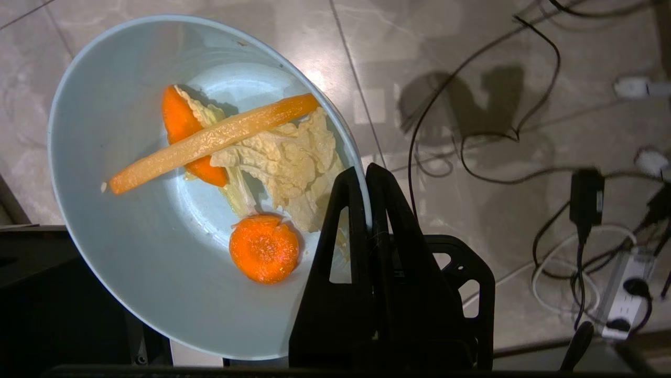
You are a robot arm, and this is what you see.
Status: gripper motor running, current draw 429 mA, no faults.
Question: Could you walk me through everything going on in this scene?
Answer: A black gripper is holding the rim of a light blue, round container with pieces of orange and pale leafy vegetables inside. Below it is a shiny grey tiled floor. On the right, black and white cables run across the floor to a white power strip with plugs in it.

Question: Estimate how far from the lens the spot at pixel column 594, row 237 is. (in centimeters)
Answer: 75

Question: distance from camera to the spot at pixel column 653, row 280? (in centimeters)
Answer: 74

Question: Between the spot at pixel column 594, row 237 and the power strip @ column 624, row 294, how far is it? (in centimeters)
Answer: 15

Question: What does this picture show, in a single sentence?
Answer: It shows a black gripper at the edge of a light blue bowl holding some vegetable pieces, above a tiled floor with cables on it.

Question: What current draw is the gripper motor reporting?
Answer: The gripper motor is reporting a current draw of 429 mA.

